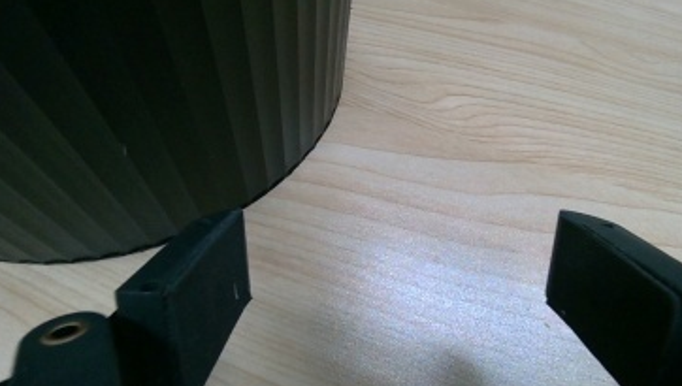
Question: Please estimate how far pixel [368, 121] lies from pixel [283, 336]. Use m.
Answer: About 0.094 metres.

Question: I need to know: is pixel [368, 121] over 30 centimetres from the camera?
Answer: Nope.

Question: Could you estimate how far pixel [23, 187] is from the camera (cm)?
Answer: About 9.9 centimetres.

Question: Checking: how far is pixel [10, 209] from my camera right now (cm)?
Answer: About 10.6 centimetres.

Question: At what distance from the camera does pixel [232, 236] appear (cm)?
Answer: About 8.5 centimetres.

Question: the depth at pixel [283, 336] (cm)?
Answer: About 12.2 centimetres.

